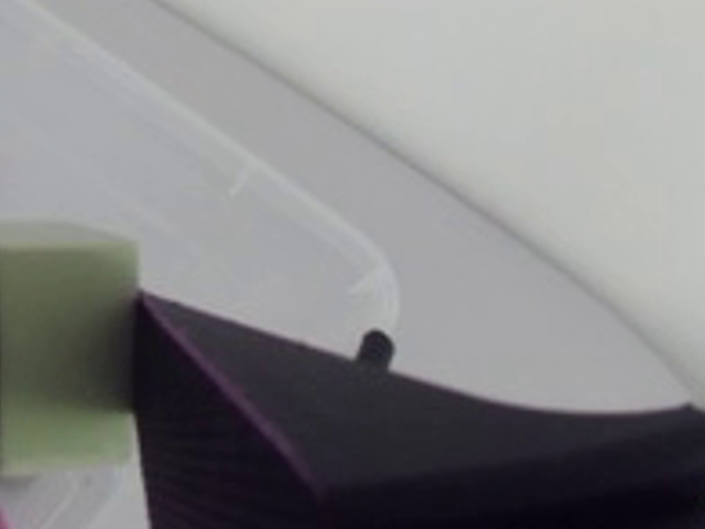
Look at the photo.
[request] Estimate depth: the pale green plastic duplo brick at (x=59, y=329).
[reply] approx. 10.5 cm
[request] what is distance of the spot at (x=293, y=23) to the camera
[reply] approx. 64.8 cm
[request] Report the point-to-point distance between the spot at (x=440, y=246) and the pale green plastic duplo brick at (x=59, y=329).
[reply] approx. 55.6 cm
